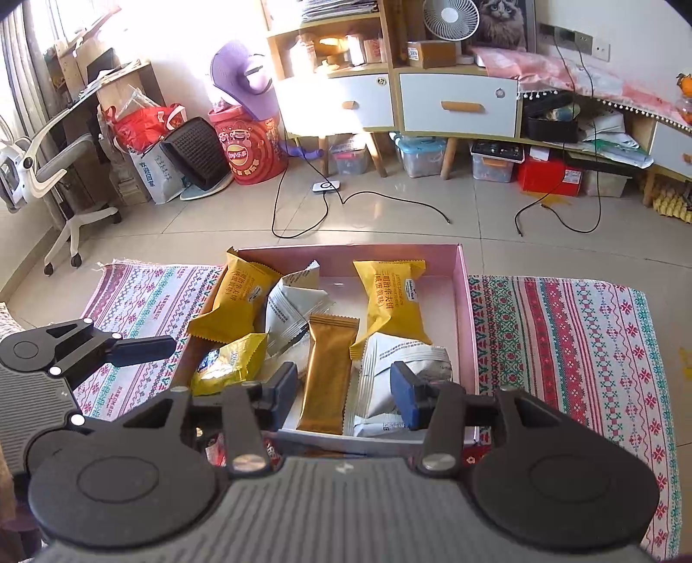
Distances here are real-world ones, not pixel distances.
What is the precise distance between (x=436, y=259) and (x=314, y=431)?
0.664ft

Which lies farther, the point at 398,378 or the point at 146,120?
the point at 146,120

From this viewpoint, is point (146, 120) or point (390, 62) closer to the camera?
point (390, 62)

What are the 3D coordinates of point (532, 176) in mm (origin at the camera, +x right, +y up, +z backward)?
(634, 393, -895)

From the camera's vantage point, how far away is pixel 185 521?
35 mm

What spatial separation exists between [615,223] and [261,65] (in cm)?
133.2

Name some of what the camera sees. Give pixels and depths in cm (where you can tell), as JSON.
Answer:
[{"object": "gold bar", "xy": [327, 373], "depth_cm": 25.0}, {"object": "pink box", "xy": [469, 321], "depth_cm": 24.4}, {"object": "red bucket", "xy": [251, 150], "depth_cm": 114.2}, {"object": "yellow ARD packet", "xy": [229, 362], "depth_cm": 24.9}, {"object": "office chair", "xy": [56, 173]}, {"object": "patterned mat", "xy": [562, 347], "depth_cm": 25.2}]

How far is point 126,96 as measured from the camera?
1032mm

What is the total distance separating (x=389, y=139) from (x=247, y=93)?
0.549m

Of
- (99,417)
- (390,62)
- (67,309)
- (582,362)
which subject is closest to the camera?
(582,362)

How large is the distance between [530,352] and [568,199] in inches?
37.86

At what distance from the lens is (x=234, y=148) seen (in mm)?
1139

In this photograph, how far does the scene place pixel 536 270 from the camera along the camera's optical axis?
734mm

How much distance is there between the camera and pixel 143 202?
4.618 feet

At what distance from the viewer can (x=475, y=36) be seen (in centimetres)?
77.1

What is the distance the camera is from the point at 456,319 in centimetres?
29.3

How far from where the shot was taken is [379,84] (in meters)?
0.824

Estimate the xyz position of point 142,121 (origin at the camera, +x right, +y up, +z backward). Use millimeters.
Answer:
(-901, 772, -1080)
